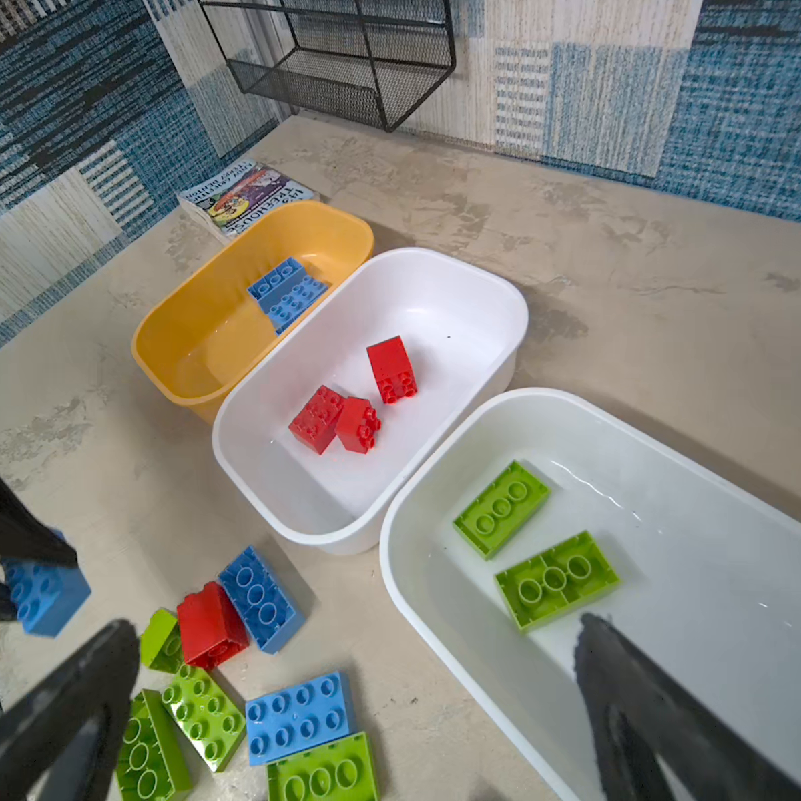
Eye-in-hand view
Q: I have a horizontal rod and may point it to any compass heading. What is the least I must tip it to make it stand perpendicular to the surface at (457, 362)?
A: 88 deg
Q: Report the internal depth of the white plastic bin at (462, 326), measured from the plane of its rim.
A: 2.5 in
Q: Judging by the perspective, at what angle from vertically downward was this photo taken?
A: 36 deg
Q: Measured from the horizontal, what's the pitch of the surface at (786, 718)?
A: 2 deg
